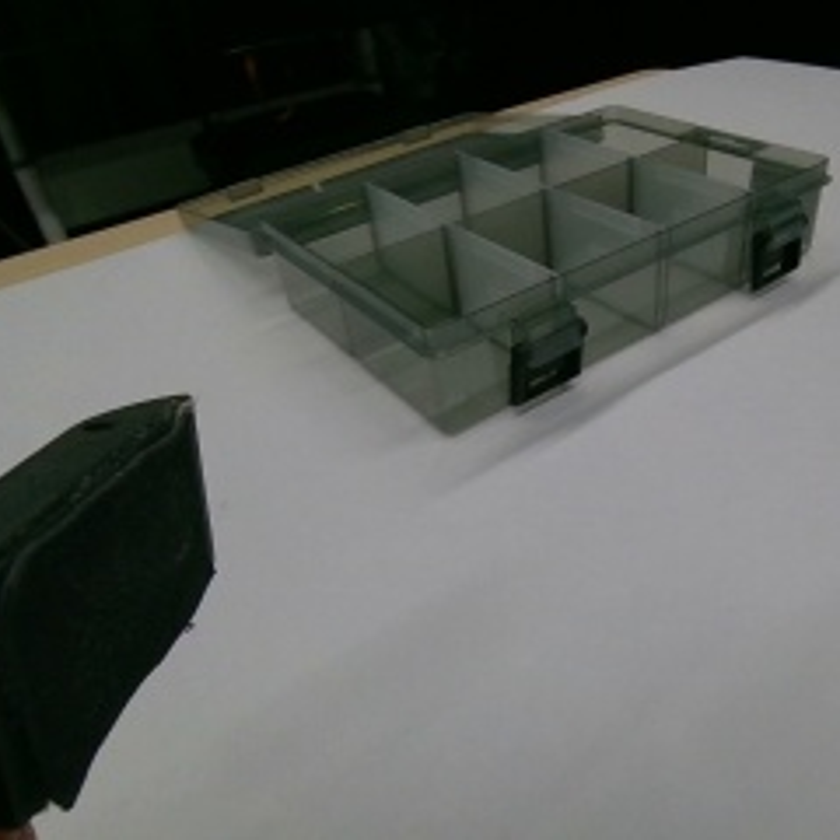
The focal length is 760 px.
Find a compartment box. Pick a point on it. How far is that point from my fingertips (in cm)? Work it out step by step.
Where the fingertips would meet: at (592, 433), depth ≈ 11.2 cm
Compartment box: at (495, 250), depth ≈ 26.4 cm
Ahead = object depth - fingertip depth = 26.4 - 11.2 = 15.2 cm
Right of the fingertips ≈ -2.0 cm
Down from the fingertips ≈ -6.1 cm
Total distance = √(ahead² + right² + down²) = √(15.2² + (-2.0)² + (-6.1)²) = 16.5 cm
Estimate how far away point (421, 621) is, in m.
0.188
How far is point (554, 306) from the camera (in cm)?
24.1
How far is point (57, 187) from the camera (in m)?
1.405
